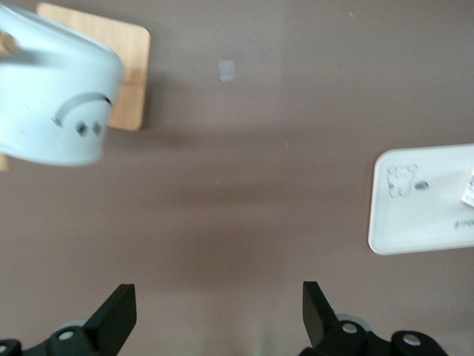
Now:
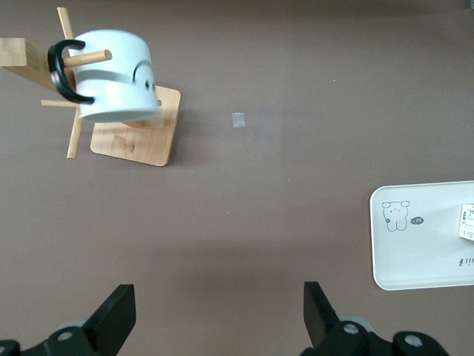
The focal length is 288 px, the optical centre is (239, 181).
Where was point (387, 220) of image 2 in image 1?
[391, 186]
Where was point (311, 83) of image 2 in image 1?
[320, 19]
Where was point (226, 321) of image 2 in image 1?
[217, 289]
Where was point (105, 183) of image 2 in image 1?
hidden
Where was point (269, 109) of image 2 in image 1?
[265, 55]
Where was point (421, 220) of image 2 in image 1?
[425, 185]
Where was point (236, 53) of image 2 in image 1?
out of view
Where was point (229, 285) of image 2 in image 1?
[219, 255]
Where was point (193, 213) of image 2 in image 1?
[176, 183]
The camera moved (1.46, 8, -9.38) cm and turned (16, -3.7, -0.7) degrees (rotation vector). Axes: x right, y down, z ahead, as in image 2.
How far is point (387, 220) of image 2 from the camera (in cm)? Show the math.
In image 1: (391, 186)
Lens distortion: small
Without the rotation = (391, 186) rotated by (-16, 3.7, 0.7) degrees = (423, 273)
Parallax in y = 273 - 220 = 53 px
Pixels from centre = 273 - 181 = 92 px
Depth = (focal length * move down - pixels from centre * move ahead) / parallax = (288 * 8 - 92 * (-9.38)) / 53 = (2304 - (-862.96)) / 53 = 3166.96 / 53 = 59.8 cm
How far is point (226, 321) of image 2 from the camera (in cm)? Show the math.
In image 1: (217, 289)
Lens distortion: small
Without the rotation = (217, 289) rotated by (-16, 3.7, 0.7) degrees = (232, 394)
Parallax in y = 394 - 321 = 73 px
Pixels from centre = 394 - 181 = 213 px
Depth = (focal length * move down - pixels from centre * move ahead) / parallax = (288 * 8 - 213 * (-9.38)) / 73 = (2304 - (-1997.94)) / 73 = 4301.94 / 73 = 58.9 cm
